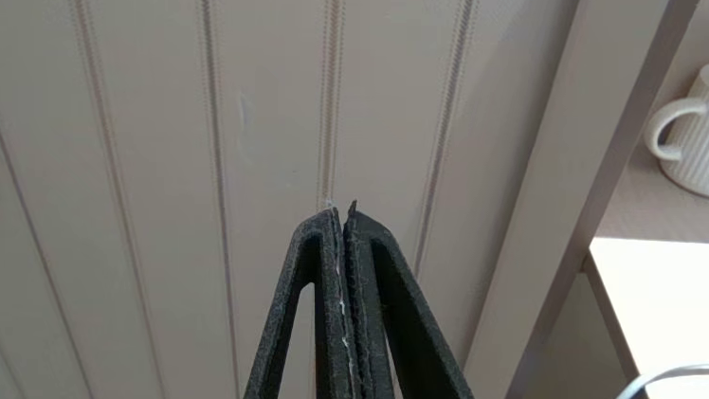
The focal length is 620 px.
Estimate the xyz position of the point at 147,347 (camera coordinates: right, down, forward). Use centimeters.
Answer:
(-27.9, 19.9, 79.3)

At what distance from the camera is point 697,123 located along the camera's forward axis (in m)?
0.575

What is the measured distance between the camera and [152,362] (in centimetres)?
81.2

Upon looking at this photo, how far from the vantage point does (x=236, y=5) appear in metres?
0.543

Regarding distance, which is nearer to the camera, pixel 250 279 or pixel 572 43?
pixel 572 43

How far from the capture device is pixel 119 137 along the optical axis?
0.610m

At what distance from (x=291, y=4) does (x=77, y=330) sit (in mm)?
512

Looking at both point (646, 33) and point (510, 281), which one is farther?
point (510, 281)

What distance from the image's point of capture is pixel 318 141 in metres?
0.625

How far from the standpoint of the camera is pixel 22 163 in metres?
0.622

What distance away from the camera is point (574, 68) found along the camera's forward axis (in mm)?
526

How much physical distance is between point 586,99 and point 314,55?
0.232 metres

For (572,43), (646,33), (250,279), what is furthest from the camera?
(250,279)

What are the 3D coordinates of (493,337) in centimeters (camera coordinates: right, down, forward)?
(15.2, 15.4, 69.4)

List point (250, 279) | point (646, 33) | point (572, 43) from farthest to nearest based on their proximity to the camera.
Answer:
point (250, 279) > point (572, 43) > point (646, 33)

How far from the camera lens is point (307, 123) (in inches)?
24.14

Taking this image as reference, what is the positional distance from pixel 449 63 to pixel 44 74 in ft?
1.245

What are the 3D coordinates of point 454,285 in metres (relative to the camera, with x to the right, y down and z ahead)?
(0.117, 0.104, 0.750)

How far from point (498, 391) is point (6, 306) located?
606 millimetres

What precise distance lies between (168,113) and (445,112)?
268 millimetres

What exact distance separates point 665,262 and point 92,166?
54.0cm

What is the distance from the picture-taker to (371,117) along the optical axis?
613 mm

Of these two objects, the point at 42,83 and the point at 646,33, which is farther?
the point at 42,83
